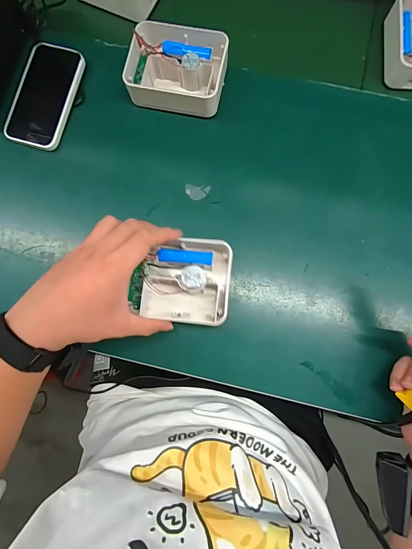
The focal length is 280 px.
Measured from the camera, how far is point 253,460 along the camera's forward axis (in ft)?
1.12

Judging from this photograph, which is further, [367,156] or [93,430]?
[93,430]

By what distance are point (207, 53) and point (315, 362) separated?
435mm

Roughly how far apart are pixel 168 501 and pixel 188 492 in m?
0.05

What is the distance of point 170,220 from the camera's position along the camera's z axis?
376mm

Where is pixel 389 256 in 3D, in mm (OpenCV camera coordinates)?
(241, -24, 365)

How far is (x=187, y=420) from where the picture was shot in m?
0.39

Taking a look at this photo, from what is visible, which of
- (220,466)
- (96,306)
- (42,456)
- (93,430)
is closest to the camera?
(96,306)

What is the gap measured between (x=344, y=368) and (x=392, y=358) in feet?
0.20

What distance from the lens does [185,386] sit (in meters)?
0.45

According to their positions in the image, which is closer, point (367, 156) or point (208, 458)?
point (208, 458)

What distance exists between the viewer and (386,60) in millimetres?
413

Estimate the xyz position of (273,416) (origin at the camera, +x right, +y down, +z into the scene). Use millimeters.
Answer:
(102, 216, 422)

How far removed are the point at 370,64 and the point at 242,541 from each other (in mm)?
618

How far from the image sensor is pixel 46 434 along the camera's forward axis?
1012 mm

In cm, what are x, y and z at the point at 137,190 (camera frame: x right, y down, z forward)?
(-9.6, -11.7, 38.7)

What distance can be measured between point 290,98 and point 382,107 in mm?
131

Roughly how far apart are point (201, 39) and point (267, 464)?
567 mm

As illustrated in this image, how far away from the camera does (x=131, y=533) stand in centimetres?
22.9

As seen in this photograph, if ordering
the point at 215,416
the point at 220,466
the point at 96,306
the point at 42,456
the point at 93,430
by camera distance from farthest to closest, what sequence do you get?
the point at 42,456 > the point at 93,430 > the point at 215,416 > the point at 220,466 > the point at 96,306

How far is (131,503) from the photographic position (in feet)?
0.86

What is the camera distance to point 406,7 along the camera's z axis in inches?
15.95

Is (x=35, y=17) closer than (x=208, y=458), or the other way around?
(x=208, y=458)
